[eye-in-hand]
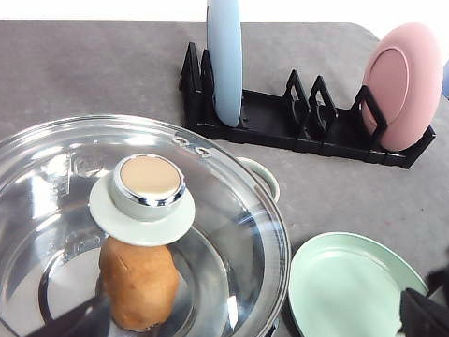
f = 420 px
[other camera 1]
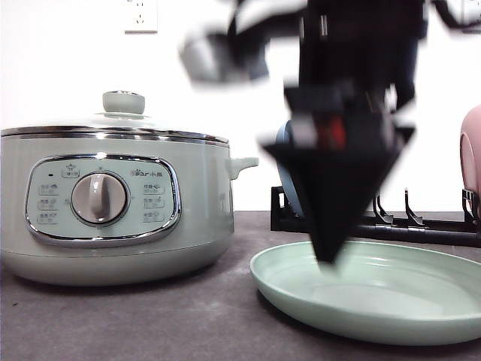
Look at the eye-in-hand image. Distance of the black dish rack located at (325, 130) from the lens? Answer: ~26.9 inches
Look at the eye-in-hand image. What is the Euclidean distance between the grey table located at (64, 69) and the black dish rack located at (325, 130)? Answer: ~15.9 inches
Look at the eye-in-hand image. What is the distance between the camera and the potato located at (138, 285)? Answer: ~13.1 inches
